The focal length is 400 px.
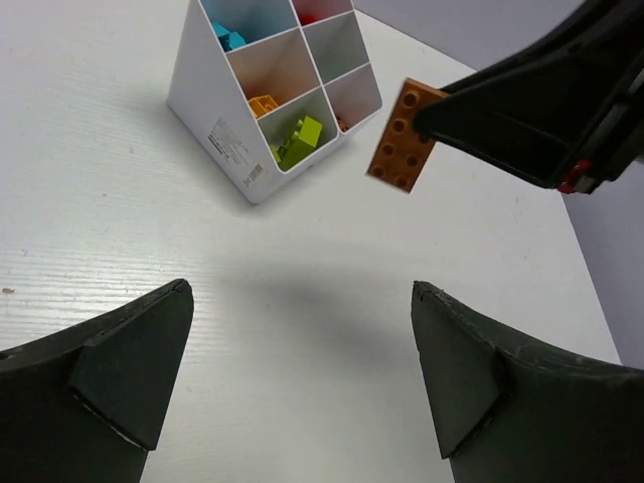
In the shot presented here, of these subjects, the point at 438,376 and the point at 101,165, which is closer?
the point at 438,376

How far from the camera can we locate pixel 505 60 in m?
0.216

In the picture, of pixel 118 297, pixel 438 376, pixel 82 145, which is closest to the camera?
pixel 438 376

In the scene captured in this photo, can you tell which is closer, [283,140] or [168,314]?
[168,314]

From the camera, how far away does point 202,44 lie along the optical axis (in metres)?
0.314

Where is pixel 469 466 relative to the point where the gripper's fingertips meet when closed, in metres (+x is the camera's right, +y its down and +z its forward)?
(0.042, 0.036, -0.056)

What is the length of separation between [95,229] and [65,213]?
25mm

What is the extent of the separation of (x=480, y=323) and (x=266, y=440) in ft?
0.944

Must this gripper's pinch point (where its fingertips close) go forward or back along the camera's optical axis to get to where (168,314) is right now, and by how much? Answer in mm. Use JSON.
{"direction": "back", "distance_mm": 24}

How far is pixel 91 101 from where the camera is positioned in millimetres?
359

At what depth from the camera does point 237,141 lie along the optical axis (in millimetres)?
358

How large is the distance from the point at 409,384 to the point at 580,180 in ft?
0.962

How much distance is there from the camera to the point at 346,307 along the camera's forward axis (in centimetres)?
42.1

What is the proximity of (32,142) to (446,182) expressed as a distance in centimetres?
50.9

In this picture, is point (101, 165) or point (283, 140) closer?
point (101, 165)

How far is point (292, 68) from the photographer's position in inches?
15.38

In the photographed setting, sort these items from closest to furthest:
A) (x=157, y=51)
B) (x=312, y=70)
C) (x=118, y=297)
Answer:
(x=118, y=297) < (x=312, y=70) < (x=157, y=51)

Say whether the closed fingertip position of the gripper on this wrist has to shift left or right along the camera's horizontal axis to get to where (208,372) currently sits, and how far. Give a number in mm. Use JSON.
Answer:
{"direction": "left", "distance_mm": 83}

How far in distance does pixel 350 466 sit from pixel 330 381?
7.7 cm

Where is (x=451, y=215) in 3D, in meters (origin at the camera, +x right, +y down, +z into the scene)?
(0.198, -0.043, 0.570)

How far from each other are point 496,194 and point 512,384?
648mm

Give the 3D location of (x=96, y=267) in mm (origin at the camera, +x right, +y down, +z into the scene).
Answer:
(-174, 17, 313)

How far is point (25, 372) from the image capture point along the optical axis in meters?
0.065

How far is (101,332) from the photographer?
0.092 metres

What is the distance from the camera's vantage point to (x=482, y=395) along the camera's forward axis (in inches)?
3.35

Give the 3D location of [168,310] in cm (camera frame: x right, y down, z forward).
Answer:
(-4.6, 2.1, 12.5)

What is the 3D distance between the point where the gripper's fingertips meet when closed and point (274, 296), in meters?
0.239
